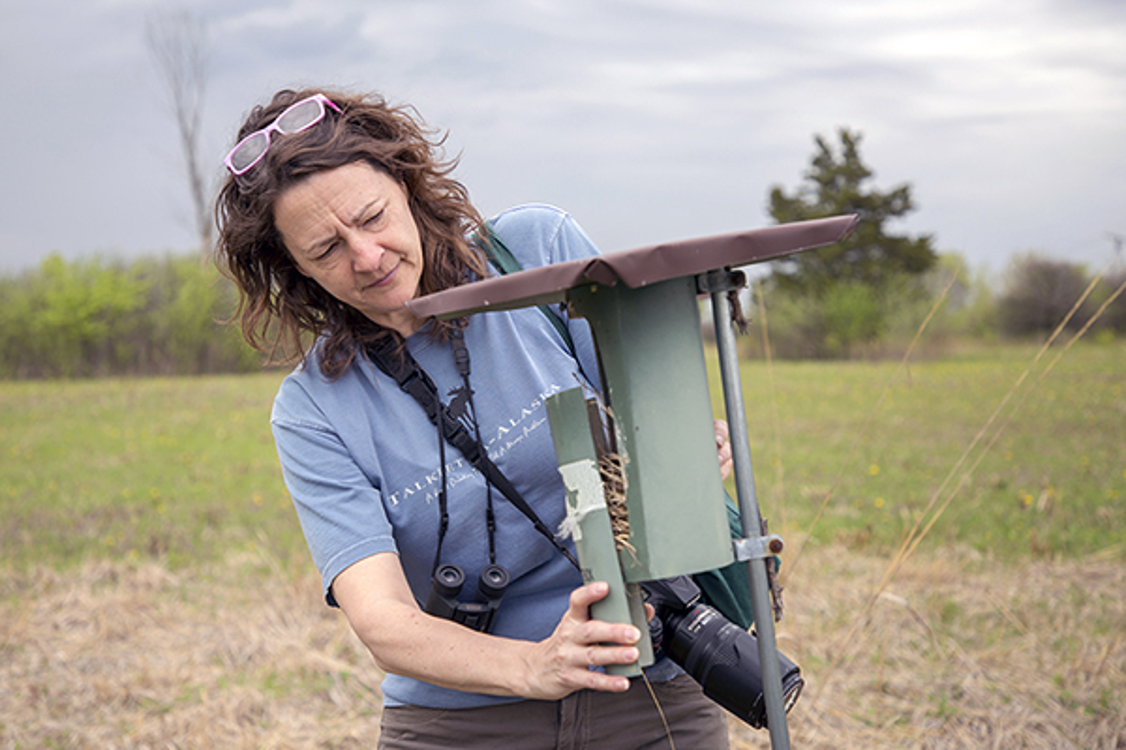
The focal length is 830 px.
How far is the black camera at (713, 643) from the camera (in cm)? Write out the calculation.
Endpoints: (642, 585), (792, 707)
Physical size: about 31.8 cm
Apparent size = sqrt((792 - 642)^2 + (707 - 585)^2) = 193 px
Distance from the camera = focal length * physical size / apparent size = 830 * 31.8 / 193 = 136.8 cm
